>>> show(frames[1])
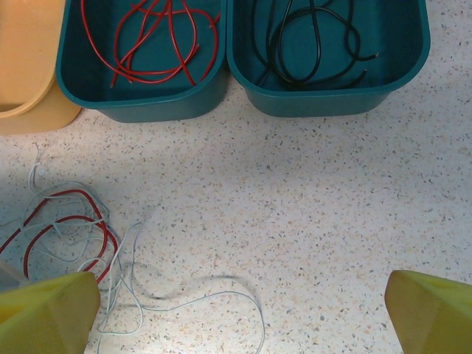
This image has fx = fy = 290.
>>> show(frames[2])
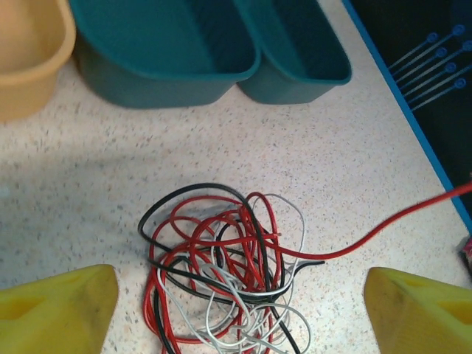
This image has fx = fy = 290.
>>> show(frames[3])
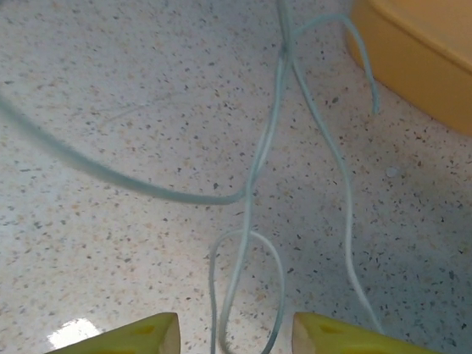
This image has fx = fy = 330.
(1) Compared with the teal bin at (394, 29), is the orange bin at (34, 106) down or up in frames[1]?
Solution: down
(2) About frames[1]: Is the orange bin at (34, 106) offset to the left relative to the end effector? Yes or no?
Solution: yes
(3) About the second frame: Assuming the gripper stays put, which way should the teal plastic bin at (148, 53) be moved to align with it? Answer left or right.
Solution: right
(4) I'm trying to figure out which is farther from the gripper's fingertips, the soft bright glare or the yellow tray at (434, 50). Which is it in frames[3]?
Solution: the yellow tray
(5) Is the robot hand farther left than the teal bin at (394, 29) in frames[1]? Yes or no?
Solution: yes
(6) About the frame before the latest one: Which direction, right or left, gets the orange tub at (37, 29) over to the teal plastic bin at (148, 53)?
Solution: right
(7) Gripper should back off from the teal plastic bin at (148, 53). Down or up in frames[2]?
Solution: down
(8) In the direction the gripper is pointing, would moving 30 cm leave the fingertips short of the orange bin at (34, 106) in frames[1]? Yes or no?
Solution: no
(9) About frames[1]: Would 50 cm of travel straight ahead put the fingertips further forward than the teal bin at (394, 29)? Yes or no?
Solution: yes
